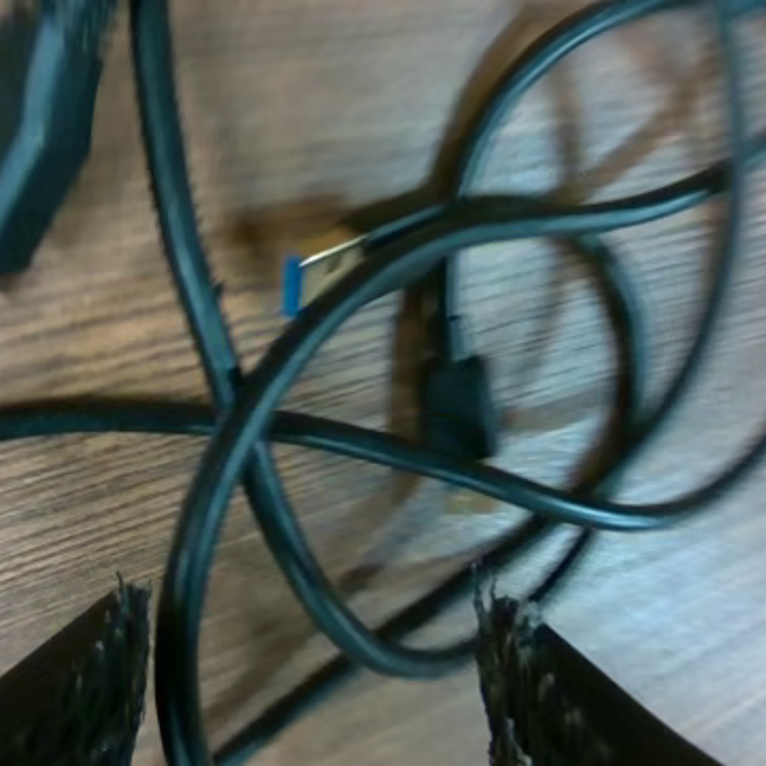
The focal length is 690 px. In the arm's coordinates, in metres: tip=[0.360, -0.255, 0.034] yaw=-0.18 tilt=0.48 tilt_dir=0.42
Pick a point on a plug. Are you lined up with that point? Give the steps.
Plug: at (5, 141)
Where the gripper would land: (233, 519)
Error right in the picture ≈ -0.035 m
Error up in the picture ≈ 0.065 m
Picture right, in the arm's axes = (cos(yaw), sin(yaw)) = (cos(-0.18), sin(-0.18)) = (0.984, -0.179)
Picture up, in the arm's axes = (-sin(yaw), cos(yaw)) = (0.179, 0.984)
Move = error right × picture right + error up × picture up = -0.035 × (0.984, -0.179) + 0.065 × (0.179, 0.984) = (-0.023, 0.070) m
Goal = tip + move = (0.360, -0.255) + (-0.023, 0.070) = (0.337, -0.185) m
Length of the move = √((-0.023)² + 0.070²) = 0.074 m
Lined up (within 0.02 m)? 0.074 ≥ 0.02, so no
